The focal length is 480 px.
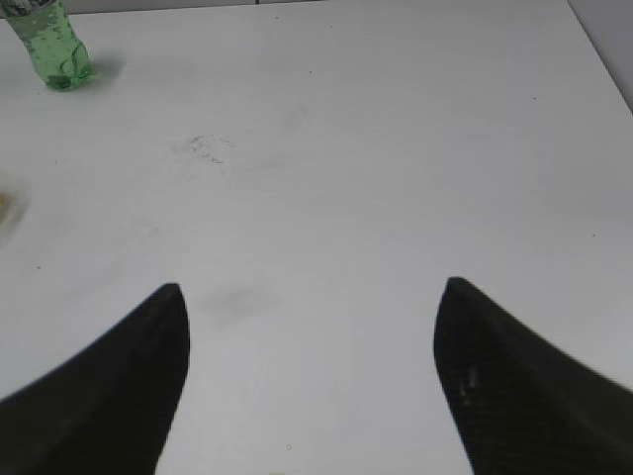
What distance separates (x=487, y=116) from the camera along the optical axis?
487 mm

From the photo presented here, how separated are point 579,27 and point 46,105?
2.013ft

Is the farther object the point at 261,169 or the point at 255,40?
the point at 255,40

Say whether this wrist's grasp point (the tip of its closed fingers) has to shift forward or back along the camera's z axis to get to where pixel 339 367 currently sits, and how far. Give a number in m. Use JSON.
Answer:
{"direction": "forward", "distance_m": 0.219}

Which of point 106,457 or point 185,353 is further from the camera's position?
point 185,353

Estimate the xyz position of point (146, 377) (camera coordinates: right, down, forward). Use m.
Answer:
(-0.032, 0.030, 0.092)

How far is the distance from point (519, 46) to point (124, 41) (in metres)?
0.479

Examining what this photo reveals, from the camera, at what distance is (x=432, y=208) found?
1.379 feet

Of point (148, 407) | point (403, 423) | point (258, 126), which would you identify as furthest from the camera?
point (258, 126)

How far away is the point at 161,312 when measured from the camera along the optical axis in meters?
0.100

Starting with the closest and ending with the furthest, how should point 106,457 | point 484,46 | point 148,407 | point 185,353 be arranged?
point 106,457
point 148,407
point 185,353
point 484,46

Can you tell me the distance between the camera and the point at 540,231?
1.309ft

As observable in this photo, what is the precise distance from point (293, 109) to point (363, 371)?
28.9cm

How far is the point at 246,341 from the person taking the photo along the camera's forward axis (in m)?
0.357

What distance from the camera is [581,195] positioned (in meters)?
0.419

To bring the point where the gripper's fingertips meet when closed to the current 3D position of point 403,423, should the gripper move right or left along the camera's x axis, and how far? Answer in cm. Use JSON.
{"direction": "right", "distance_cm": 5.6}

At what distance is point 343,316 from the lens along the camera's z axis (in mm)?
364

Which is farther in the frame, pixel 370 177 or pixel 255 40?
pixel 255 40

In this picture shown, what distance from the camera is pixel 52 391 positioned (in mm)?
73

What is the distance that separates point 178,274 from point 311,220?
0.119 m

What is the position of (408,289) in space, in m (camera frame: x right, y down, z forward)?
(0.069, 0.054, 0.374)

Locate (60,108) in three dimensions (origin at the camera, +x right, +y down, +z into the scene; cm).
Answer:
(-28.6, -12.3, 54.3)

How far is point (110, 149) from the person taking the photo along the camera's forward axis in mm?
495

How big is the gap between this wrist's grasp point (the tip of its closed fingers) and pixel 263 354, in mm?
243

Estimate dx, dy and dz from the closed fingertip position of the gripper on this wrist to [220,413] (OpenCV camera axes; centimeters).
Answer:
(-6.5, 10.5, 20.7)

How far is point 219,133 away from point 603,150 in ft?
1.206

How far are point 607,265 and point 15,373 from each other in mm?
449
